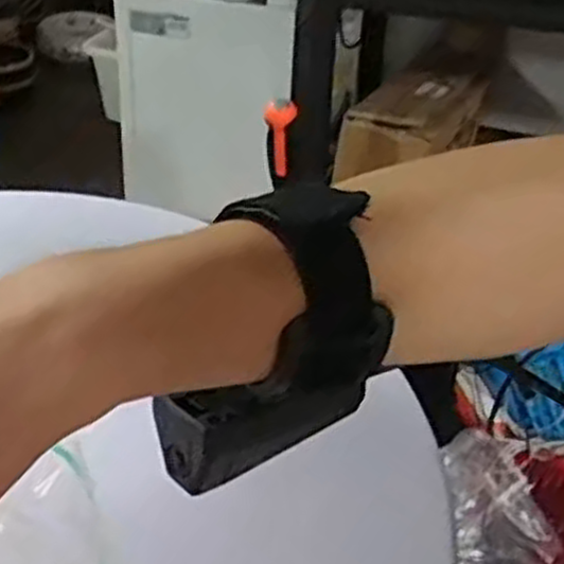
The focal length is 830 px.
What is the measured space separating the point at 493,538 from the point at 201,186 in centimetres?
67.8

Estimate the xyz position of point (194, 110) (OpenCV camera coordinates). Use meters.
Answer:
(-0.136, -0.266, 1.275)

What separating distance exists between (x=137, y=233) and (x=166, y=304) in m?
0.50

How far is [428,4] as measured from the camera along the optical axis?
1.22 metres

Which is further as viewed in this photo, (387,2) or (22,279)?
(387,2)

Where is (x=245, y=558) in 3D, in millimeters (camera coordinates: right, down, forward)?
(-18, 131, 412)

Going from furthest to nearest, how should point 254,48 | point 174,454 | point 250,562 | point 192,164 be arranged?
1. point 192,164
2. point 254,48
3. point 250,562
4. point 174,454

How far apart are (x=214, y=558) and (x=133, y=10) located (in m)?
1.03

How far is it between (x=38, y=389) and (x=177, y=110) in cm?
115.2

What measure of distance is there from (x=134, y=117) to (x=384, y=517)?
1057mm

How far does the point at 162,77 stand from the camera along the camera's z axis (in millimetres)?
1274

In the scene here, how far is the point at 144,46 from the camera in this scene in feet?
4.14

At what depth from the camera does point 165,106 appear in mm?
1305

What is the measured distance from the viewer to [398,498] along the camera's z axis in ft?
1.40

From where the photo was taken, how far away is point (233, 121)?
1266 millimetres

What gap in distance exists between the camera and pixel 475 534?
108.5 centimetres

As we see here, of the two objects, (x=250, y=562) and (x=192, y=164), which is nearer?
(x=250, y=562)

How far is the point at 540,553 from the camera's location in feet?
3.50

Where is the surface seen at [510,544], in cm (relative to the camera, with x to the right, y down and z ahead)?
(27.7, 31.8, 107.9)

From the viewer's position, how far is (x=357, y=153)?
1.25 meters

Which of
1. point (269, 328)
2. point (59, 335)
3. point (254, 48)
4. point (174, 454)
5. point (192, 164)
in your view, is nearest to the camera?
point (59, 335)

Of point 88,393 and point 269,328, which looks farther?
point 269,328

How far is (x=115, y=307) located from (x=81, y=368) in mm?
16
